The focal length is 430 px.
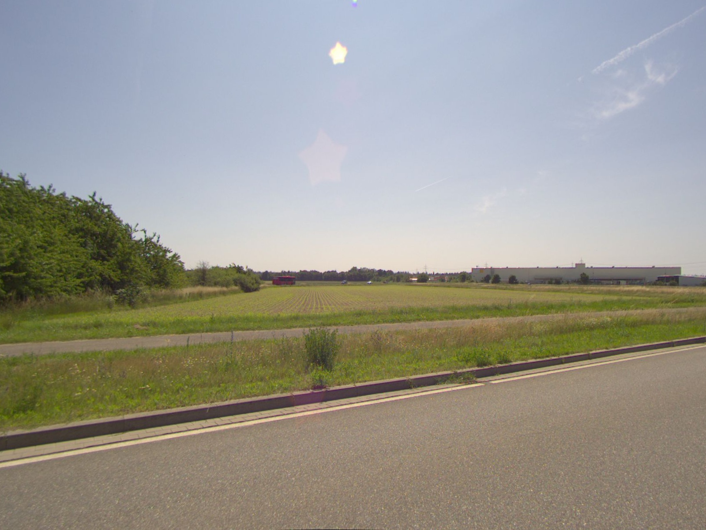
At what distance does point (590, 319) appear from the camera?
45.1 ft

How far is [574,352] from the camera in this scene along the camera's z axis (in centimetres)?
933

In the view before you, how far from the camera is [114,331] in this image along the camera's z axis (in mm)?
12423

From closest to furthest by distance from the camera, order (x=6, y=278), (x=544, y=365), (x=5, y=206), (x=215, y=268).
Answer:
1. (x=544, y=365)
2. (x=6, y=278)
3. (x=5, y=206)
4. (x=215, y=268)

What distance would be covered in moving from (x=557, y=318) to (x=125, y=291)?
2619 cm

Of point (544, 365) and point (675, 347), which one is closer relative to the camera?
point (544, 365)

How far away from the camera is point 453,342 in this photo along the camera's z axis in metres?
10.1

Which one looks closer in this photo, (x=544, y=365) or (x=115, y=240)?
(x=544, y=365)

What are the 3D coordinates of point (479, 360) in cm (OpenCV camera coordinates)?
(229, 166, 798)

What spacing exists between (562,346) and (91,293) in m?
26.2

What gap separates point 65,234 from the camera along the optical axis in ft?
93.1

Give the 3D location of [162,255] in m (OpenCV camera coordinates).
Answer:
(-17.94, -0.87, 40.00)

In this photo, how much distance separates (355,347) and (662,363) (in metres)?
5.94

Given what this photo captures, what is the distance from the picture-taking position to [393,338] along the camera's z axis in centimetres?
994

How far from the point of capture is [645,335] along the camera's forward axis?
38.9 ft

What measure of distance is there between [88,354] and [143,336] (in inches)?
128

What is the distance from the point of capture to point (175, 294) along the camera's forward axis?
38171 millimetres

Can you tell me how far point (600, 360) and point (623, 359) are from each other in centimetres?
52

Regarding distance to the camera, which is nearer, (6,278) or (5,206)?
(6,278)

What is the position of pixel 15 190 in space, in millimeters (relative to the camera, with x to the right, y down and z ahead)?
(-21589, -4591, 26809)

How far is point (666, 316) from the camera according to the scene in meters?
16.6

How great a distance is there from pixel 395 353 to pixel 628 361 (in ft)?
15.0

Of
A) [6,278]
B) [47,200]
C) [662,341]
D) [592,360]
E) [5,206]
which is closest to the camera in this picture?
[592,360]
